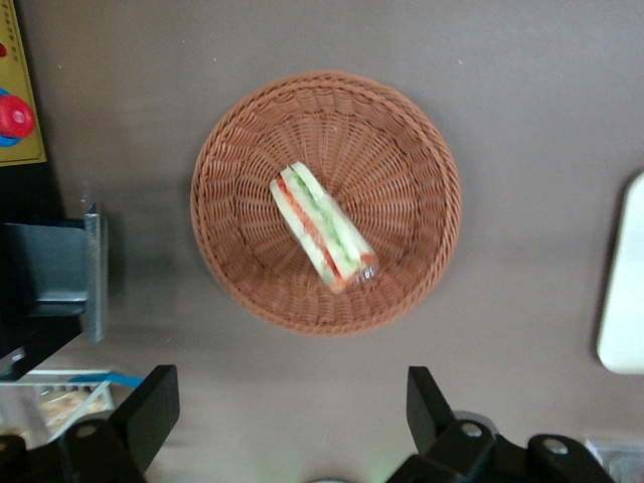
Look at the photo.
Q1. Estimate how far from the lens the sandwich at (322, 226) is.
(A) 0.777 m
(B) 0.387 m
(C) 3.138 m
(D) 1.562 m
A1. (B)

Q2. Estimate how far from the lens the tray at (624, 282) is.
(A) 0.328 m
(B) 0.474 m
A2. (B)

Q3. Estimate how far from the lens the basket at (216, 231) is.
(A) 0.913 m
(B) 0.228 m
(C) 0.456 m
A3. (C)

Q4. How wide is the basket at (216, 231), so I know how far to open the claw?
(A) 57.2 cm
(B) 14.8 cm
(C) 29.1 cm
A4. (C)

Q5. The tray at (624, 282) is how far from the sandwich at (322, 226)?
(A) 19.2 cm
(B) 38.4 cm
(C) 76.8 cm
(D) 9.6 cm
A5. (B)

